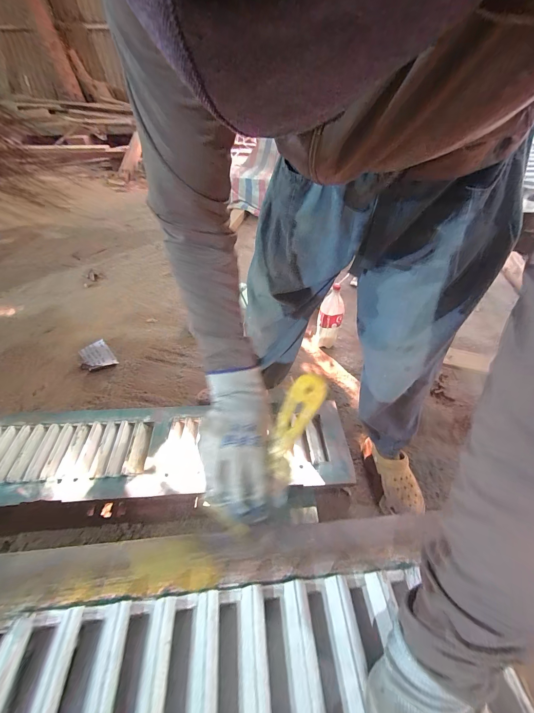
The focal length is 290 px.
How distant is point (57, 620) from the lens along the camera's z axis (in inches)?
10.50

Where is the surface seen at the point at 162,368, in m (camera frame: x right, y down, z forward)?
(-0.427, 0.049, 1.174)

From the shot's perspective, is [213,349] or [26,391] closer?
[213,349]

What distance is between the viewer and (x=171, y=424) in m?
0.876

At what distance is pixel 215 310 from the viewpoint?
1.133 feet

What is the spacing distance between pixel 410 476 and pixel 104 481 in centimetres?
81.8

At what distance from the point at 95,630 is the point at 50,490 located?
1.969 ft

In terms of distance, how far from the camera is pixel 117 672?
24.0cm

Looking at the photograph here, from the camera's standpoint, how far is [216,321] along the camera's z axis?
344 mm

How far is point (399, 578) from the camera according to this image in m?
0.302

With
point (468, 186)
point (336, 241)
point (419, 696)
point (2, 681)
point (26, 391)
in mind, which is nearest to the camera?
point (419, 696)

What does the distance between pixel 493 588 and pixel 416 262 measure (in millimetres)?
437

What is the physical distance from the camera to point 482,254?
1.477ft

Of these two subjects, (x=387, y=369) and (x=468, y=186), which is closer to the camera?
(x=468, y=186)

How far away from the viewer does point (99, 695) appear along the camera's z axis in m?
0.230

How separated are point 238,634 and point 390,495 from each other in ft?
2.087

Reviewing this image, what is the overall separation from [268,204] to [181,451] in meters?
0.663

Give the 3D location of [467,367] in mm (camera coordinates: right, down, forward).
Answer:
(790, 45, 1139)

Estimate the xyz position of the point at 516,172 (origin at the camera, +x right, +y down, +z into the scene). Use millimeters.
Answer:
(343, -252, 397)

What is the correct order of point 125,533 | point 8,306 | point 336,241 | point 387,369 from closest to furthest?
point 336,241, point 387,369, point 125,533, point 8,306

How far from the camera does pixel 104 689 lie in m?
0.232

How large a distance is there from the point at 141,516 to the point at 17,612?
558 mm

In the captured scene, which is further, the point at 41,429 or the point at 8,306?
the point at 8,306
